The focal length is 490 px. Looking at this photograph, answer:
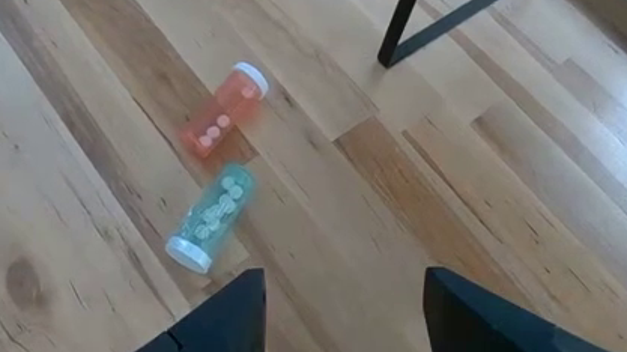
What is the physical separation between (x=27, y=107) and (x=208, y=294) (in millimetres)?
166

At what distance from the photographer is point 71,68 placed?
1.052 feet

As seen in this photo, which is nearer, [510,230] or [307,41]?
[510,230]

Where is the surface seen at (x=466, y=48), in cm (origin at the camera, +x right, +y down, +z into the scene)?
(11.6, -9.5, 37.5)

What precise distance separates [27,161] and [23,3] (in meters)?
0.124

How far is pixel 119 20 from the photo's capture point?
0.342 m

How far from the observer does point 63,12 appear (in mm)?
339

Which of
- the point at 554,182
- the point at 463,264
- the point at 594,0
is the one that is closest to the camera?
the point at 594,0

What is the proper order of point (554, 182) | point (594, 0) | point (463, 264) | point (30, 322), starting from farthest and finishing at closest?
1. point (554, 182)
2. point (463, 264)
3. point (30, 322)
4. point (594, 0)

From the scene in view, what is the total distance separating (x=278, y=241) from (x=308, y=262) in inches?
0.86

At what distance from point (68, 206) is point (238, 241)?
101 mm

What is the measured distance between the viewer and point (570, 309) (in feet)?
0.974

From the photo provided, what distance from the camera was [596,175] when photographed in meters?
0.342

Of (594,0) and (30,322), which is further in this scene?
(30,322)

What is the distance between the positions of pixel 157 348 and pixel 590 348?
6.1 centimetres

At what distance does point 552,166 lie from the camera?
0.340 m

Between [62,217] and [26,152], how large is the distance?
0.162ft

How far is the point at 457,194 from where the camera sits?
1.050 ft

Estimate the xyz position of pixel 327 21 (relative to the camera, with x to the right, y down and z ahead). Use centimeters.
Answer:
(1.0, -11.4, 36.7)

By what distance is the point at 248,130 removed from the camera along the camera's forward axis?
0.319 meters

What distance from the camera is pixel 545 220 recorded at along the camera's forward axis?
1.054 feet

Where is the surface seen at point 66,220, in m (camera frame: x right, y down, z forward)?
(-0.143, 0.026, 0.277)

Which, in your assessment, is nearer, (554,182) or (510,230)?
(510,230)
